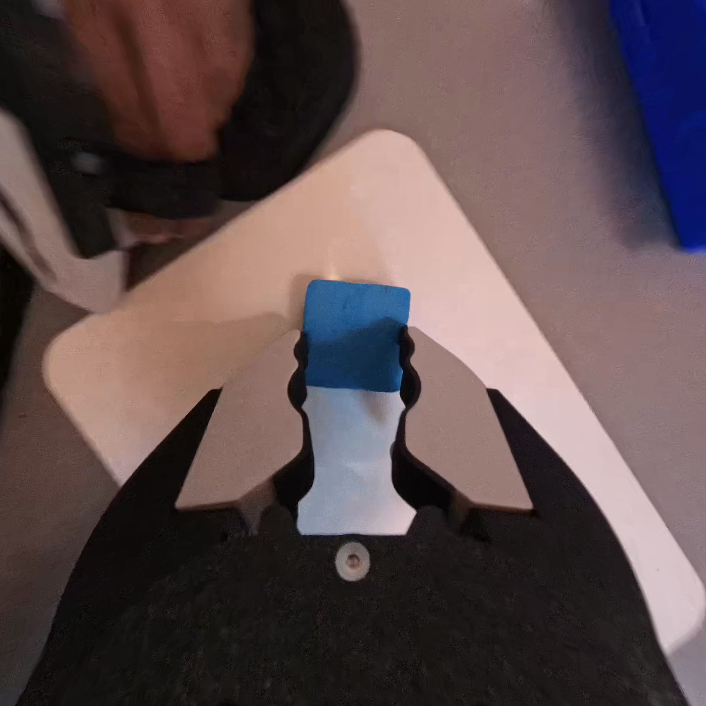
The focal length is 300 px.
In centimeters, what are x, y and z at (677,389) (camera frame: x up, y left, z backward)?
(-2.1, -18.5, -16.9)

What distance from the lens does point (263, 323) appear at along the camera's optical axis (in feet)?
0.515

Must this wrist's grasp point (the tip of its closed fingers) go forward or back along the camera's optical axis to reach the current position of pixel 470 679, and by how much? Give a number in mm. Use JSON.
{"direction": "back", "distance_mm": 106}

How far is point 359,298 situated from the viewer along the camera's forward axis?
0.448ft

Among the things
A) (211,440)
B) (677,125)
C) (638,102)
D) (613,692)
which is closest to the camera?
(613,692)

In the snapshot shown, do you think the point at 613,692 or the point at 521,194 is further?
the point at 521,194

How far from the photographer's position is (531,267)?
166 mm

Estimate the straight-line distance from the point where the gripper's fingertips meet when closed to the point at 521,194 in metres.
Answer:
0.126

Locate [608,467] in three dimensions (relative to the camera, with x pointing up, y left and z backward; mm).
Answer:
(-65, -144, -167)

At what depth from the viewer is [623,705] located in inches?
1.43

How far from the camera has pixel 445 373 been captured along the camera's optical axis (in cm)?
9.9

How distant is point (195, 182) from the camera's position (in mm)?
105

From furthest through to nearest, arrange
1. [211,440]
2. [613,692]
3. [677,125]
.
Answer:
[677,125], [211,440], [613,692]

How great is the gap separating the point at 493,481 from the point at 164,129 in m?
0.138

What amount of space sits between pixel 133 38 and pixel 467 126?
15.4 centimetres

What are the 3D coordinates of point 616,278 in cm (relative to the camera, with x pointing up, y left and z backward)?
(4.2, -15.0, -16.8)

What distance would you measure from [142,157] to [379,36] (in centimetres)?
15.1

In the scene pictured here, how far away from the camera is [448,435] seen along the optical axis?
77 millimetres

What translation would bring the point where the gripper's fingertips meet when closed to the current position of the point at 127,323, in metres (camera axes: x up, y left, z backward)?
(0.007, 0.116, -0.009)

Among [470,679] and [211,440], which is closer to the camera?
[470,679]

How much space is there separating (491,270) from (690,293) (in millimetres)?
118

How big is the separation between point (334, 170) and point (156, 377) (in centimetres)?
14.4

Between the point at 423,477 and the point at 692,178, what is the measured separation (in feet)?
0.672

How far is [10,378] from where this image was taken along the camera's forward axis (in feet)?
0.492

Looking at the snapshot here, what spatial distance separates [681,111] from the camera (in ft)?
0.455

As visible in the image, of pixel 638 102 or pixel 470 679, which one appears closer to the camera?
pixel 470 679

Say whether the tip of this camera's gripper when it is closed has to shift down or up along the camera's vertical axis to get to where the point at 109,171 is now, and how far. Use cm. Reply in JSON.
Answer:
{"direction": "up", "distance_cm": 4.4}
